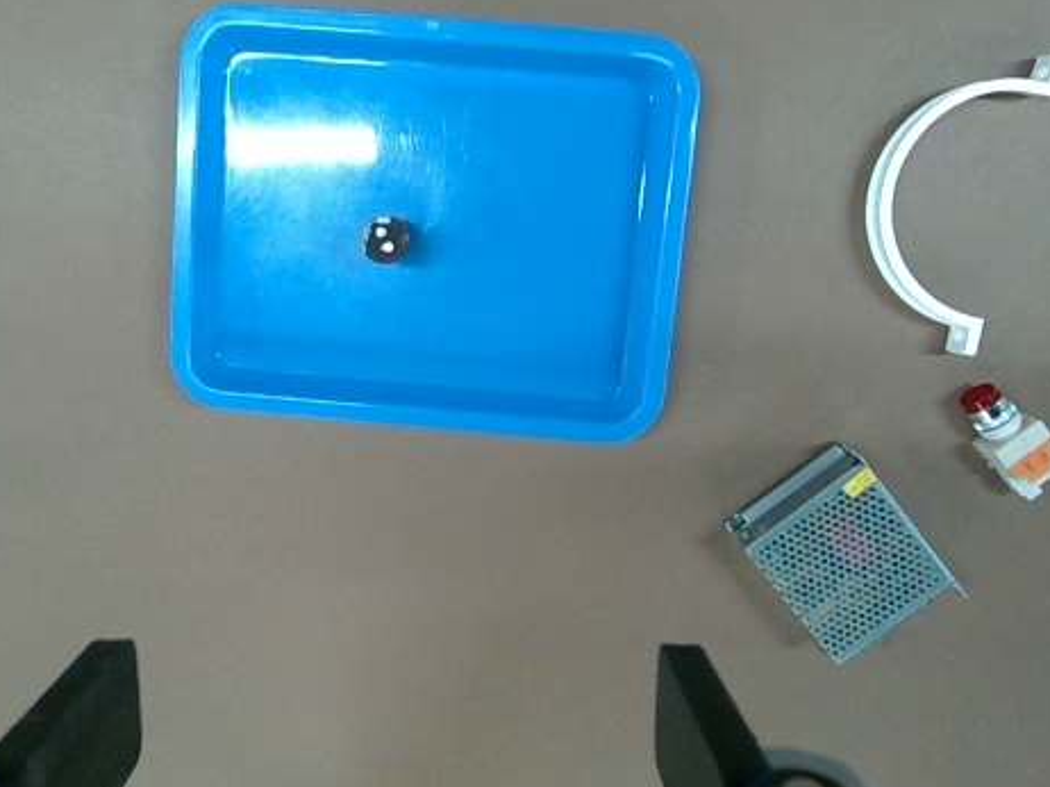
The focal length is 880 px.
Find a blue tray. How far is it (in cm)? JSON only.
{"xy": [523, 151], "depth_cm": 59.3}
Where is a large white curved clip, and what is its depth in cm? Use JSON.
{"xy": [1048, 71], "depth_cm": 56.1}
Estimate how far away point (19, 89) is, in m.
0.595
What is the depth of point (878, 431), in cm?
61.6
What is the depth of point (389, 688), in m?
0.655
